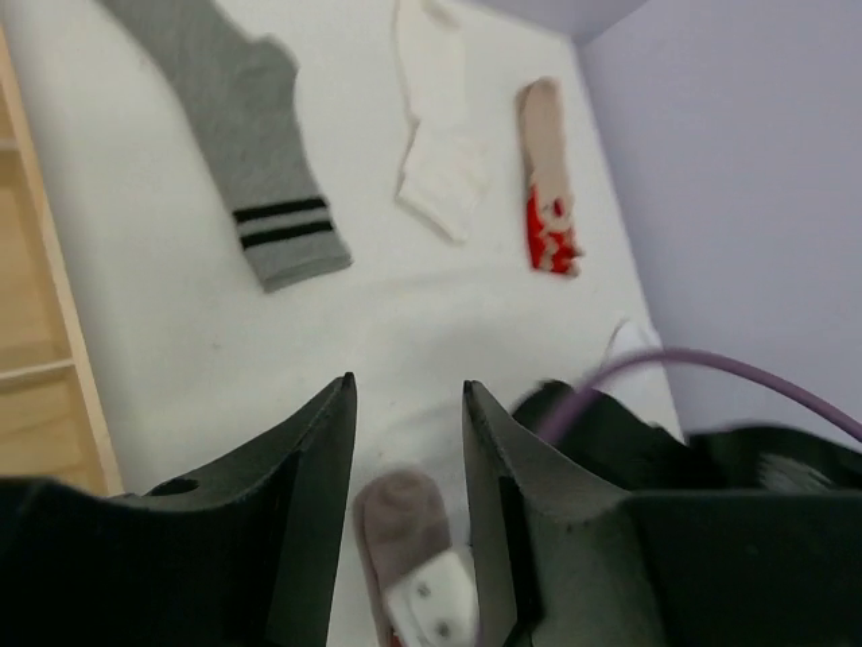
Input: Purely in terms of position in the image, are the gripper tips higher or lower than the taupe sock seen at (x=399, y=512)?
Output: Higher
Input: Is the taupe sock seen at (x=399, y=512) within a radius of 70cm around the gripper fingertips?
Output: Yes
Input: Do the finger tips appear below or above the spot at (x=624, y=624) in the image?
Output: Above
